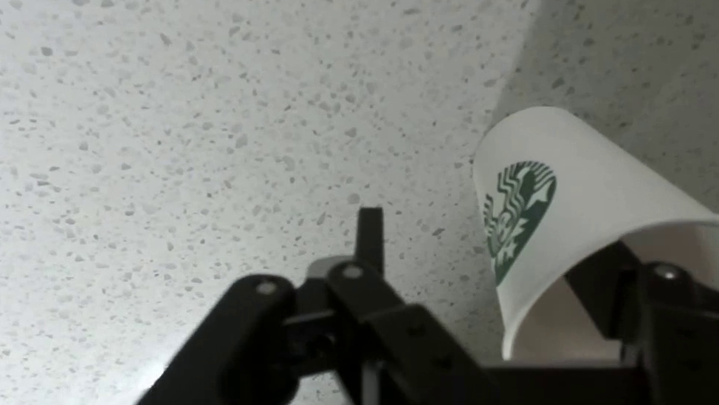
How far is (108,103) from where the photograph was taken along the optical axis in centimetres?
20.9

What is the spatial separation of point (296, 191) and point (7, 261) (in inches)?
5.20

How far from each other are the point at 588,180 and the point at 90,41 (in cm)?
17.6

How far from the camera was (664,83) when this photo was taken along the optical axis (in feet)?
0.74

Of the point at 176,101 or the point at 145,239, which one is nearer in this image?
the point at 176,101

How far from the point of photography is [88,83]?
0.20m

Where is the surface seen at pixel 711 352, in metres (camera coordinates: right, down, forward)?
(0.058, 0.025, 0.089)

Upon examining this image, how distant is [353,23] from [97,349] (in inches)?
8.21

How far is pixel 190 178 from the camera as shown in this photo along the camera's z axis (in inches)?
9.09

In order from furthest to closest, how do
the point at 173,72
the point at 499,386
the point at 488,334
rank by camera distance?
1. the point at 488,334
2. the point at 173,72
3. the point at 499,386

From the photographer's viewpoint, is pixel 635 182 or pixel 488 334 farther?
pixel 488 334

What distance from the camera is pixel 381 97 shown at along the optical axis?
0.716 feet

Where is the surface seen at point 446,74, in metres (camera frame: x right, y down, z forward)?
(0.035, -0.051, 0.215)

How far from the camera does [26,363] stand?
0.28 meters

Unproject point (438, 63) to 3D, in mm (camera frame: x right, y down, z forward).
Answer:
(31, -55, 212)

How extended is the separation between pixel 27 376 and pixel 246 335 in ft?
0.81

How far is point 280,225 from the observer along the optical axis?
24.9cm

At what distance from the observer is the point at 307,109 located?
218mm

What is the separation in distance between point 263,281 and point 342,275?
0.058 ft

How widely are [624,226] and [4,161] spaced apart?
0.737 feet

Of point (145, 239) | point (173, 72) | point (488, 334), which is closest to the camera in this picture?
point (173, 72)

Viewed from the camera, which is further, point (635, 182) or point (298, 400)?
point (298, 400)

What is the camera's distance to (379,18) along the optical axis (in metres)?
0.20
